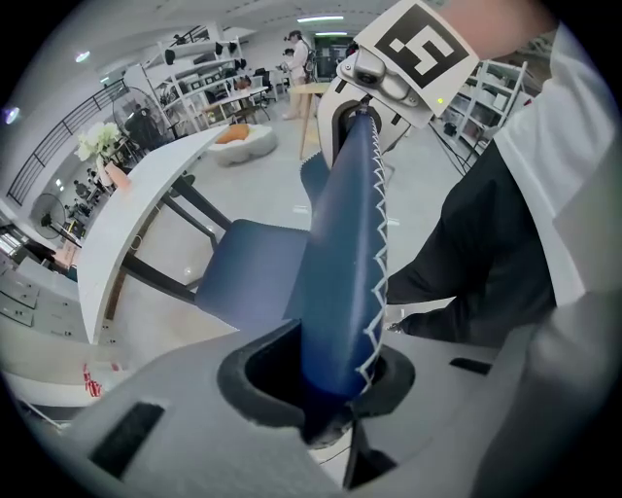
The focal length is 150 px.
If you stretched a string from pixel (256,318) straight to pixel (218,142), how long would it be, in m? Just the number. 1.898
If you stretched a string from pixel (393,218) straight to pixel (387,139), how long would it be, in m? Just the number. 1.084
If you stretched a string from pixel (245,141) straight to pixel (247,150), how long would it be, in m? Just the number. 0.101
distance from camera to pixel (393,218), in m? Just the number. 1.047
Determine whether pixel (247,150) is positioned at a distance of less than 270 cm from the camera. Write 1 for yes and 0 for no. 1
